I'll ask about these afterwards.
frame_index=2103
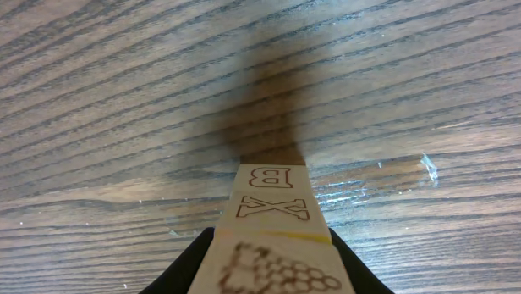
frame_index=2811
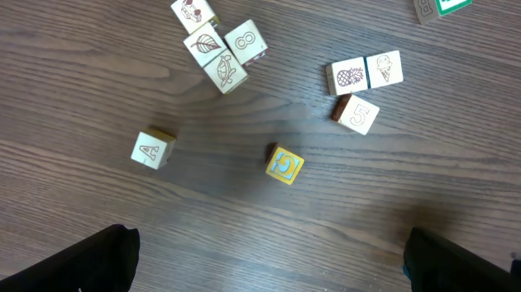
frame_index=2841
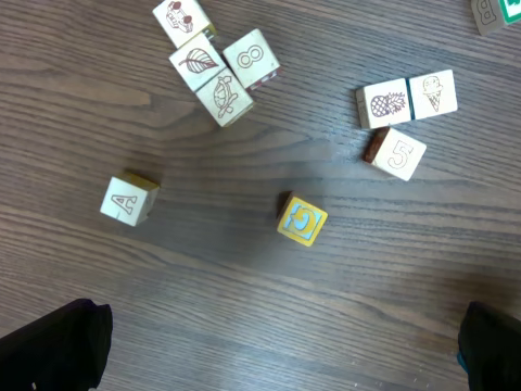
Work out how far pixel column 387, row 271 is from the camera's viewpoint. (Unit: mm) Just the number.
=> 298
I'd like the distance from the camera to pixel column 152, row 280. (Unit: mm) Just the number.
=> 313
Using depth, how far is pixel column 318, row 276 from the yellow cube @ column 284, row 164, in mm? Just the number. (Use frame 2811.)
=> 155
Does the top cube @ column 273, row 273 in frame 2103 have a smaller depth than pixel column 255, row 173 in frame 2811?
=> yes
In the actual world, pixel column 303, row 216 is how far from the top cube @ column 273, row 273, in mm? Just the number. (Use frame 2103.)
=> 26
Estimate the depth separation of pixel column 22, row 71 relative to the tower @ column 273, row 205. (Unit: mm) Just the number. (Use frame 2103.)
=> 26
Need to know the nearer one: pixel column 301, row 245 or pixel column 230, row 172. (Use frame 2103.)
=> pixel column 301, row 245
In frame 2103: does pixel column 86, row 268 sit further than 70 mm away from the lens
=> yes
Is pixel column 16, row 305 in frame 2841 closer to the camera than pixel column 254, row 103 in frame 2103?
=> no
